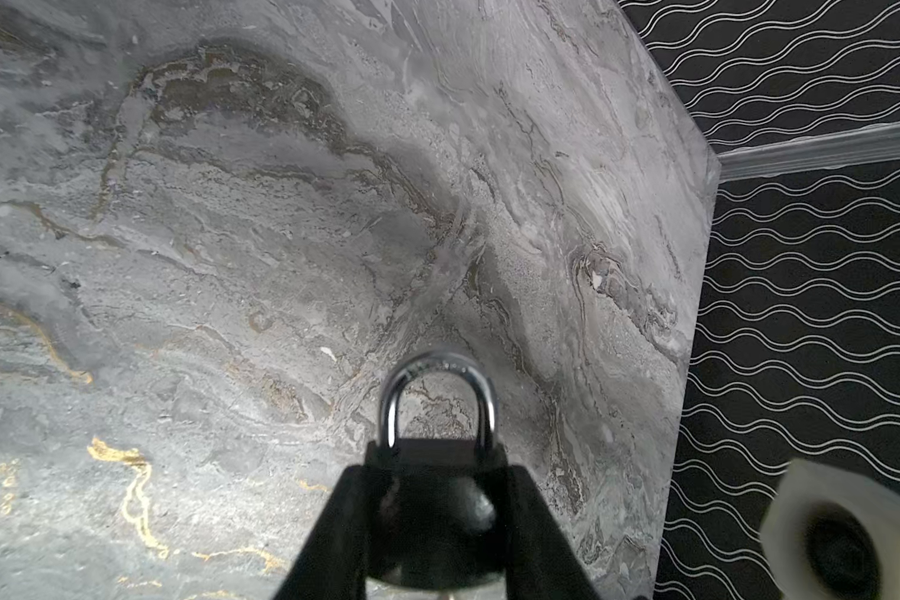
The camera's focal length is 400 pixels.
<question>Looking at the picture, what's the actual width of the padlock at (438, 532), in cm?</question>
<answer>2.9 centimeters</answer>
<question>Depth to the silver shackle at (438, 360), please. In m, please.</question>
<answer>The silver shackle at (438, 360) sits about 0.085 meters away.</answer>
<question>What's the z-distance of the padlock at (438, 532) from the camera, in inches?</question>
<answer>That's 3.2 inches.</answer>
